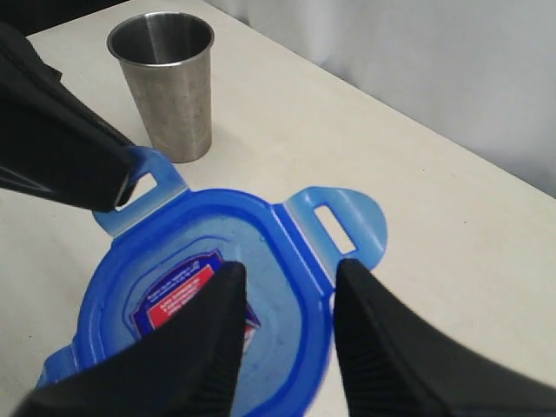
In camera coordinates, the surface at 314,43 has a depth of 55.9cm.
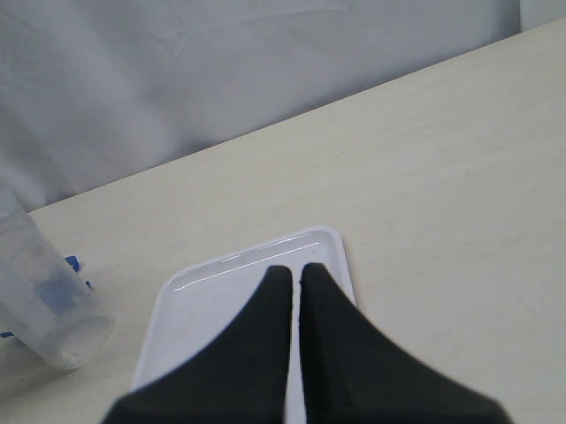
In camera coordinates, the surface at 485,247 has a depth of 35.3cm.
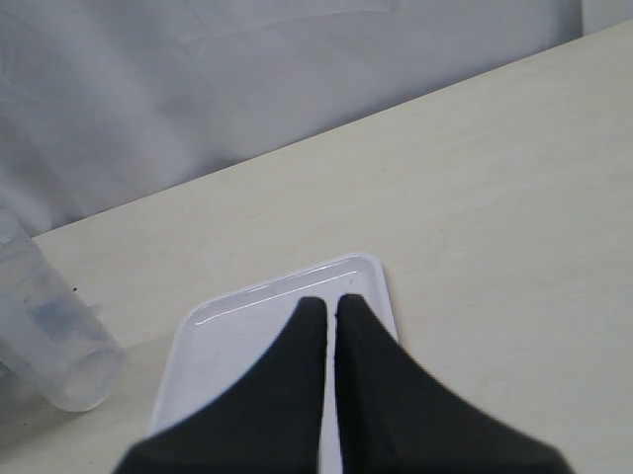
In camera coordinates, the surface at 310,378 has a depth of 7.8cm.
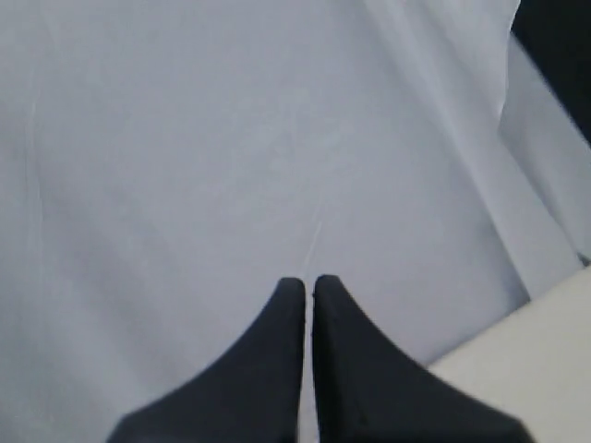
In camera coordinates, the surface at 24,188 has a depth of 70.2cm.
